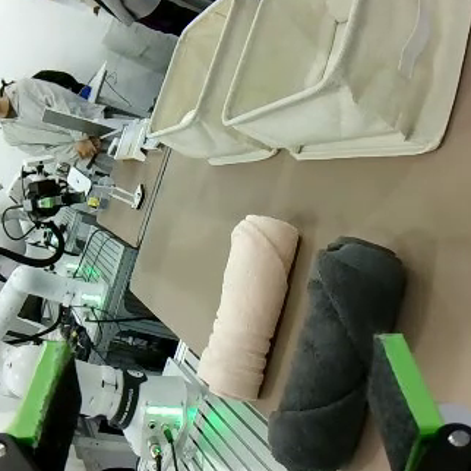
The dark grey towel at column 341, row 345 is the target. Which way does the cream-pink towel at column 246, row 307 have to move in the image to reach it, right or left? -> right
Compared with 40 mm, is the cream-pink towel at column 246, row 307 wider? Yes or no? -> yes
